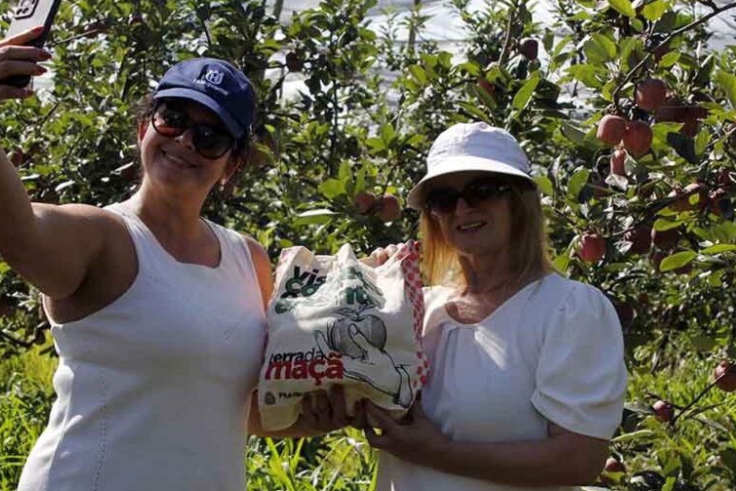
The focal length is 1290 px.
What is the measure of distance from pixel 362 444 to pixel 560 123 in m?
1.48

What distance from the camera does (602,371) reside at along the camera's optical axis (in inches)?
75.5

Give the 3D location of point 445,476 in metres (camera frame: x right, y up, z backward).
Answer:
(0.12, -0.35, -1.94)

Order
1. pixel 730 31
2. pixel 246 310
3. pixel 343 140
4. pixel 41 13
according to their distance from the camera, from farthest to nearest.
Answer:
pixel 730 31 > pixel 343 140 > pixel 246 310 > pixel 41 13

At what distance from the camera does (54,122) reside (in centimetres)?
404

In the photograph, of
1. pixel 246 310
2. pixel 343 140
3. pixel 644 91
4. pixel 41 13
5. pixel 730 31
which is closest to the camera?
pixel 41 13

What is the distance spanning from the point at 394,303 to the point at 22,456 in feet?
7.35

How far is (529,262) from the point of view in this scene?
2.06 m

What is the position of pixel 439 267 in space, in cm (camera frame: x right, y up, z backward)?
(12, -4, -219)

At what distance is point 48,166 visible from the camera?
3.85 m

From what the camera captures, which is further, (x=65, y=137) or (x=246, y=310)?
(x=65, y=137)

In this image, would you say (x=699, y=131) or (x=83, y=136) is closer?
(x=699, y=131)

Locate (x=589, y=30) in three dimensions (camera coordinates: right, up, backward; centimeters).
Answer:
(55, 54, -324)

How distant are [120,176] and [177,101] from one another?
1.87 m

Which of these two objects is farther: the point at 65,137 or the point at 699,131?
the point at 65,137

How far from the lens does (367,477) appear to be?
3606 millimetres

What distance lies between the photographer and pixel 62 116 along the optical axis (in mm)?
3900

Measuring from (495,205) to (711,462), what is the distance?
1.37 meters

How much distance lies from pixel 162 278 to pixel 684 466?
144 cm

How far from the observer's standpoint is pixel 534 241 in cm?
208

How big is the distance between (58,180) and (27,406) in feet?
3.34

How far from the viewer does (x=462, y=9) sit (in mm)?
4868

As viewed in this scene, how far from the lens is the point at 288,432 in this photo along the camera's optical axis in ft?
7.13
